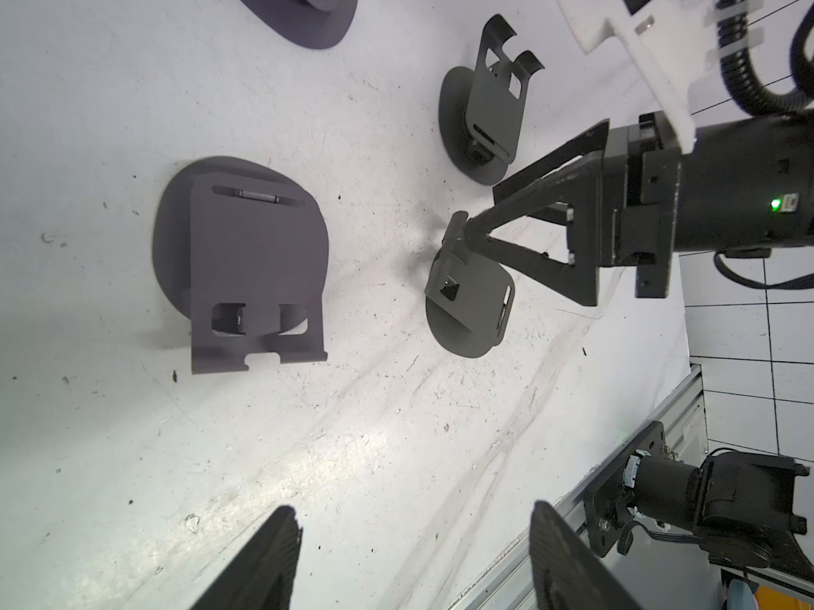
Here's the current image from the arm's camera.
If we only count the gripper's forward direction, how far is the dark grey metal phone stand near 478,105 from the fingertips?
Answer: About 0.235 metres.
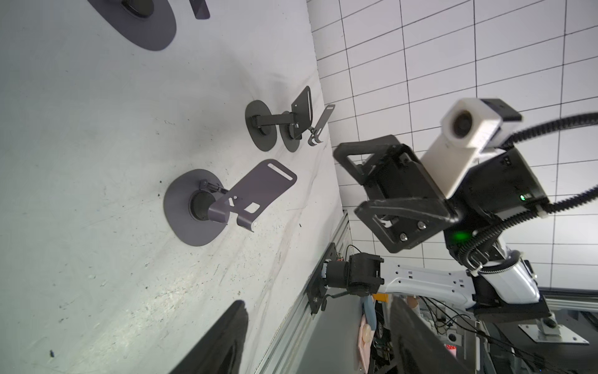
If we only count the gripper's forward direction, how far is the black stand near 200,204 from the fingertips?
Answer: About 0.157 metres.
